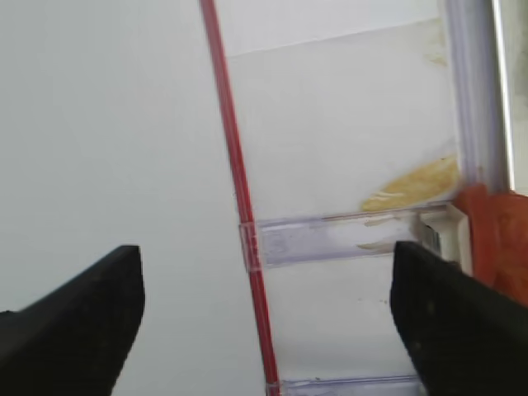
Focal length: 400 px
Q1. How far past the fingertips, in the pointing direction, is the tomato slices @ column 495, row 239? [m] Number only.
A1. 0.110

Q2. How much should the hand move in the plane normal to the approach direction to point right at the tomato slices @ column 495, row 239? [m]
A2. 0.138 to the right, 0.053 down

